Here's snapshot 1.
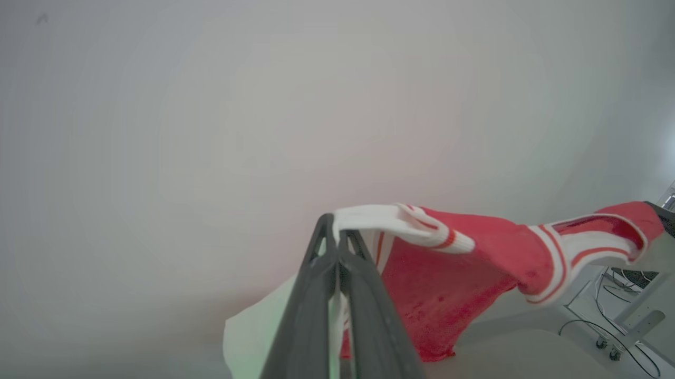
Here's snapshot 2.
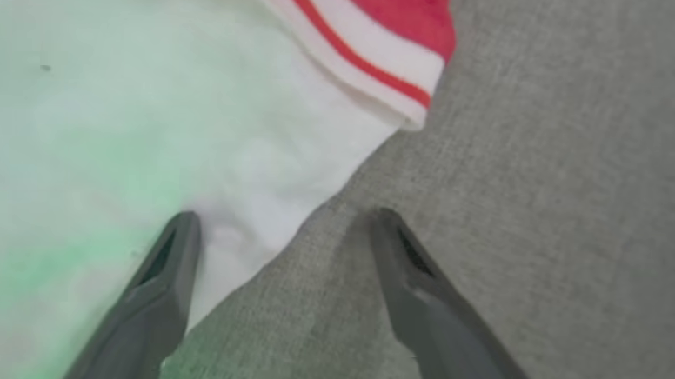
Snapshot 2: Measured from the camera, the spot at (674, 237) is 0.133 m away.
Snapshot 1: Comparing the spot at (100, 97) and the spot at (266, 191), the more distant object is the spot at (266, 191).
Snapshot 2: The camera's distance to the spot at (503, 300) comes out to 0.119 m.
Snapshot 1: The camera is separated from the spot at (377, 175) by 0.320 m.
